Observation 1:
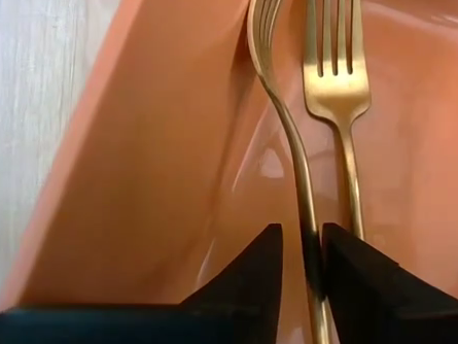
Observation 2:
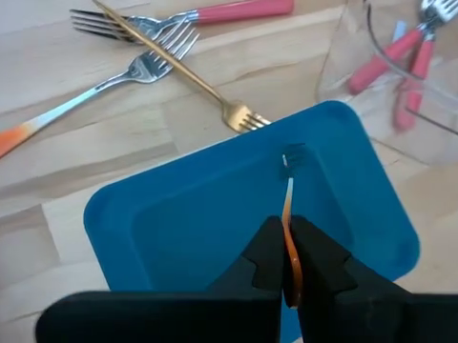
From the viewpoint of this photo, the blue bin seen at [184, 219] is twenty-four centimetres away.
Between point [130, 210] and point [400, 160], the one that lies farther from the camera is point [400, 160].
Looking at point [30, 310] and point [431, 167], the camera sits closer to point [30, 310].
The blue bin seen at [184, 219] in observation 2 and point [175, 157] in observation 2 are five centimetres apart.
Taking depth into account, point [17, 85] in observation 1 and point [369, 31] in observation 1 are twelve centimetres apart.
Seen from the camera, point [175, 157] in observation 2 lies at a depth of twenty-six centimetres.
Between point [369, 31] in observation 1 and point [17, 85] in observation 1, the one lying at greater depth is point [369, 31] in observation 1.
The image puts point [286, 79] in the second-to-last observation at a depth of twelve centimetres.
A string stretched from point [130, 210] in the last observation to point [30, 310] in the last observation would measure nine centimetres.
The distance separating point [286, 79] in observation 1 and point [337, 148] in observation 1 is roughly three centimetres.
